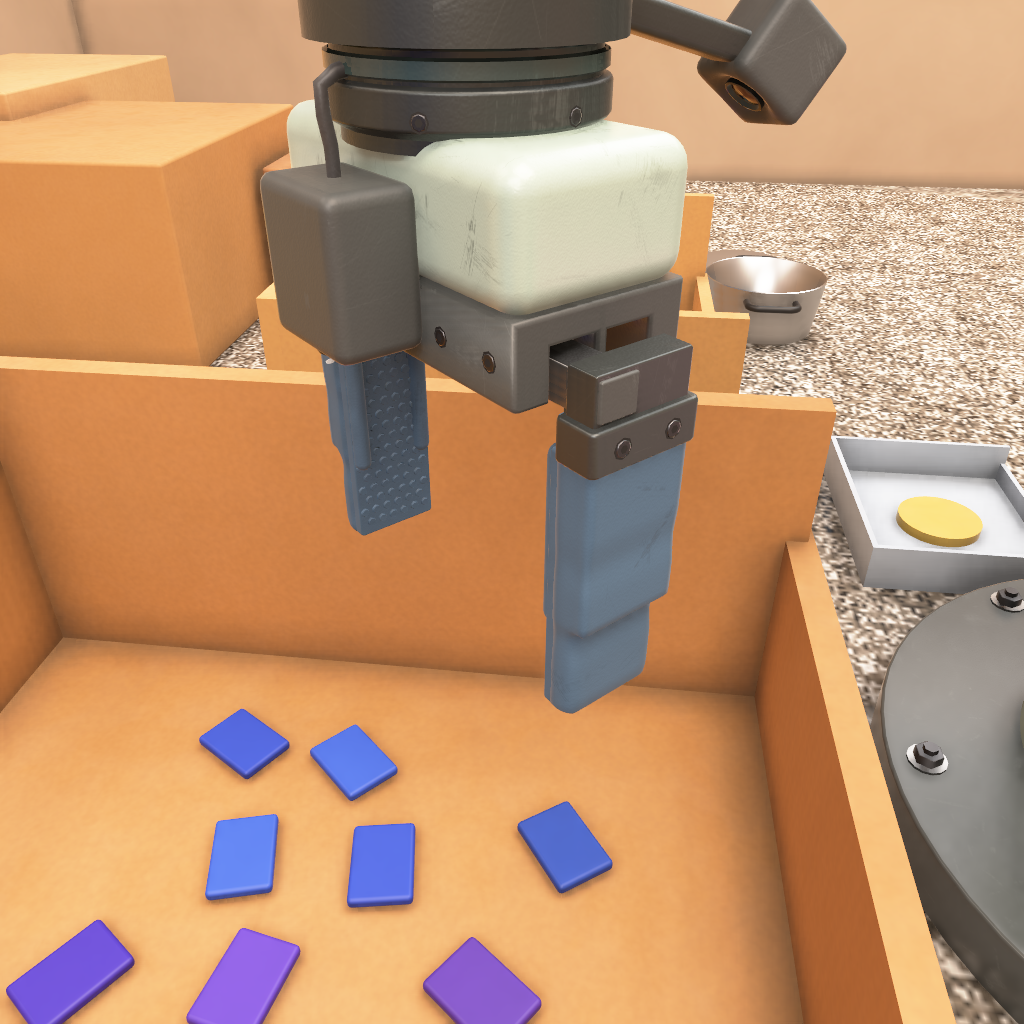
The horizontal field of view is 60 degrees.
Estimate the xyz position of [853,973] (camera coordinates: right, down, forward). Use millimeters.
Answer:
(154, 208, 398)

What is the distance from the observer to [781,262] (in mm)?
1410

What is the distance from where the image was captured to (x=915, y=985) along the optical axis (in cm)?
34.7

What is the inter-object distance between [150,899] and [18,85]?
4.507ft

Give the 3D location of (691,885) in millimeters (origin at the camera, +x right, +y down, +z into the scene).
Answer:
(111, 231, 548)

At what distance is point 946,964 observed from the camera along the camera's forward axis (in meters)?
0.52

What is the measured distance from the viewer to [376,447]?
0.28m

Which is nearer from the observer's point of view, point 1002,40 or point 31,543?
point 31,543

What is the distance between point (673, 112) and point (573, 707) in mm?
2252

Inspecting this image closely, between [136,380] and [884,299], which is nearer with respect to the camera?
[136,380]

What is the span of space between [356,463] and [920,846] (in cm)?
45.9

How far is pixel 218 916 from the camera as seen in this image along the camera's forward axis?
0.53 m

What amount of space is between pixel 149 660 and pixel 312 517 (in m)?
0.20

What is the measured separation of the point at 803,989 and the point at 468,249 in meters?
0.47

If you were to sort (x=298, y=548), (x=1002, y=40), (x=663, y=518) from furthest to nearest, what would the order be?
(x=1002, y=40), (x=298, y=548), (x=663, y=518)

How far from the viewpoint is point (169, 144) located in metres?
1.20

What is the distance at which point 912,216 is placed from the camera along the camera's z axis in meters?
1.97

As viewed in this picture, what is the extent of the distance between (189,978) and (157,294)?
926 millimetres

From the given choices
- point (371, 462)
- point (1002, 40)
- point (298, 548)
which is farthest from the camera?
point (1002, 40)

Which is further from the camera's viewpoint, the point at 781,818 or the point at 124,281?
the point at 124,281

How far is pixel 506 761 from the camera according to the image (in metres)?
0.63

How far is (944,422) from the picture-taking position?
1.11 meters

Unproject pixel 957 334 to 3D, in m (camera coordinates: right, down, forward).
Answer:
(0.688, -0.274, 1.367)
